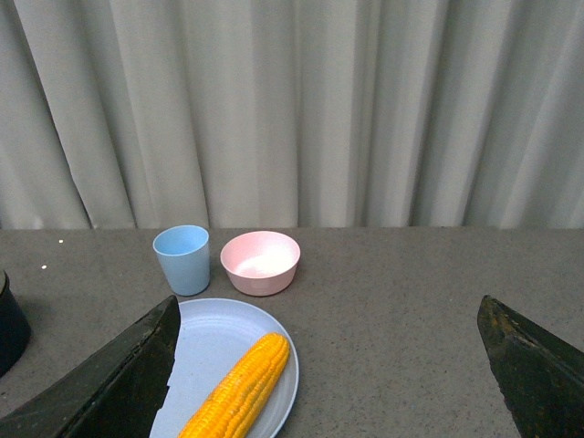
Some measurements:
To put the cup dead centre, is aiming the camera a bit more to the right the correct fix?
no

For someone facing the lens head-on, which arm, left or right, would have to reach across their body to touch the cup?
left

